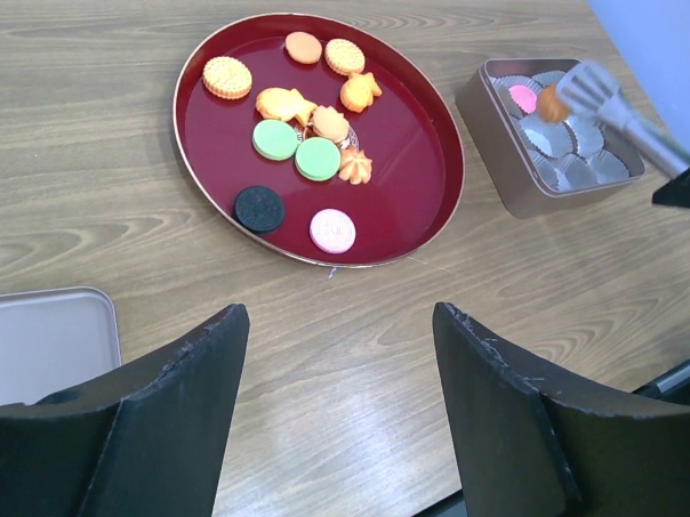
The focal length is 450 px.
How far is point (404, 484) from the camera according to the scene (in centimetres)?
36.1

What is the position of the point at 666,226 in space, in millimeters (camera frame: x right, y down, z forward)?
(444, -44, 611)

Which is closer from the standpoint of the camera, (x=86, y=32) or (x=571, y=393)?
(x=571, y=393)

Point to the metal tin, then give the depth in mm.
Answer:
[495, 139], 512 mm

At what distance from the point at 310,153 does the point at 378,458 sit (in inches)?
11.12

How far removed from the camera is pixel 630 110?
408mm

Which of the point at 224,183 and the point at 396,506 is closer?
the point at 396,506

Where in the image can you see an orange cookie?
(552, 104)

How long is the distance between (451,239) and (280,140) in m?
0.20

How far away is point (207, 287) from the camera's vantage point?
366 mm

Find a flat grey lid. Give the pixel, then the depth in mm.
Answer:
(38, 340), 310 mm

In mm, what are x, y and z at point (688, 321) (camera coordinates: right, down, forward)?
(433, 79, 557)

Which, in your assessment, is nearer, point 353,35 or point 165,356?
point 165,356

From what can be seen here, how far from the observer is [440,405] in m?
0.40

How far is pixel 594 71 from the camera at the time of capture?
417 millimetres

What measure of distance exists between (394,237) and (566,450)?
0.38 metres

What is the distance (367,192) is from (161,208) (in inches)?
7.67

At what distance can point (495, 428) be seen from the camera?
0.298 ft

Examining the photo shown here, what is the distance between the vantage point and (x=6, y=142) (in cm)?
35.4

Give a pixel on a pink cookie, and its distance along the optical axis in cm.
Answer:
(523, 98), 56.8 cm

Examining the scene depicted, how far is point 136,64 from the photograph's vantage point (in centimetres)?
42.0
